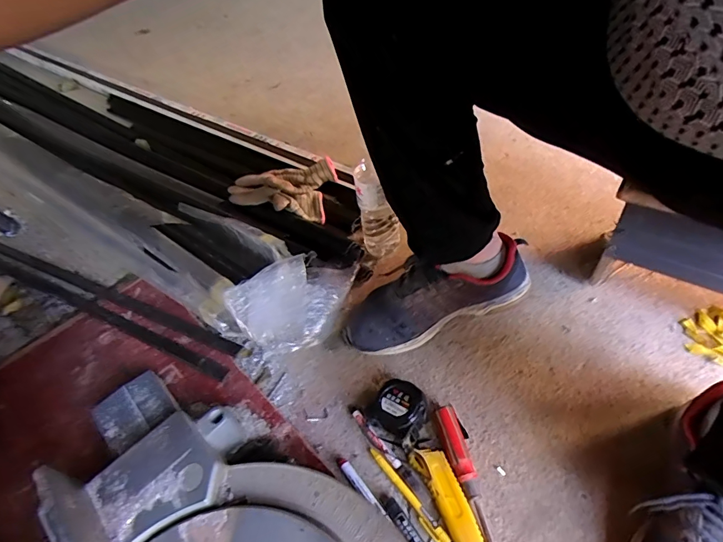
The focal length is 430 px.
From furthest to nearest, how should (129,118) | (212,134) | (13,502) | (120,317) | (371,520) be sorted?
1. (129,118)
2. (212,134)
3. (120,317)
4. (13,502)
5. (371,520)

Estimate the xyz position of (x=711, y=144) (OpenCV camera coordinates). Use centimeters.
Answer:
(23.8, -8.6, 29.4)

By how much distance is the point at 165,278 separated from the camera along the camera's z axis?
0.65m

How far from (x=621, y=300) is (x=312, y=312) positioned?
449mm

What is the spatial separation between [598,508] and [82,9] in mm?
583

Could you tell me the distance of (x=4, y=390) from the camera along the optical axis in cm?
59.5

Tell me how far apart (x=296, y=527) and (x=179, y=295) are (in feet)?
1.25

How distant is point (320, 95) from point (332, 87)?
0.04 metres

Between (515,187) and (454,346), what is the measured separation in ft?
1.23

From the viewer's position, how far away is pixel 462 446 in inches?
19.53

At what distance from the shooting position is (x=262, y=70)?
1.30 meters

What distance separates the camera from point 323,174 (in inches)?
31.60

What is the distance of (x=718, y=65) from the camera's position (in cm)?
20.5

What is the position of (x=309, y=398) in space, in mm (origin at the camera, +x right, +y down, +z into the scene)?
(-70, 173, 589)

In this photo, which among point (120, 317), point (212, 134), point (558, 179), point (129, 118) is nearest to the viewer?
point (120, 317)

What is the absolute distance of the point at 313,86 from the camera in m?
1.18

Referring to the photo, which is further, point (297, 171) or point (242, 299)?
point (297, 171)

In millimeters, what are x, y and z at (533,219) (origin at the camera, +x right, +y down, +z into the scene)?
(304, -91, 767)

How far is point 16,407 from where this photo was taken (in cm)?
56.7

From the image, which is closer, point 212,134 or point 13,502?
point 13,502

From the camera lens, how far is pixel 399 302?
0.60m

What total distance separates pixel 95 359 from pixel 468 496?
53.8 centimetres

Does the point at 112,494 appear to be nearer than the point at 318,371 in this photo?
Yes
